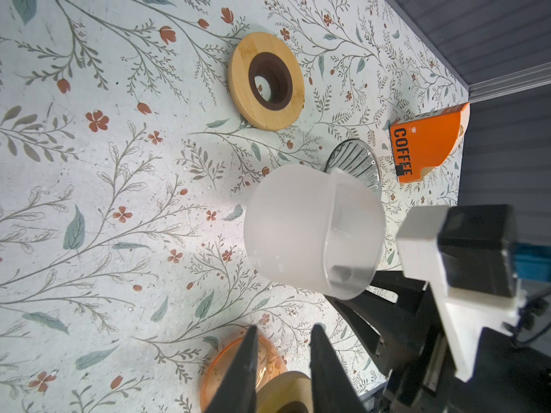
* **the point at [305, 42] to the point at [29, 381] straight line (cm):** 44.8
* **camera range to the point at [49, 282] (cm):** 19.9
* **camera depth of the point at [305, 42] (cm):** 32.9
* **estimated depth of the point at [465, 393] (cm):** 13.6
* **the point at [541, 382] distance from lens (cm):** 12.2
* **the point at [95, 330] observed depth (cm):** 21.8
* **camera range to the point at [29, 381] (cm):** 19.6
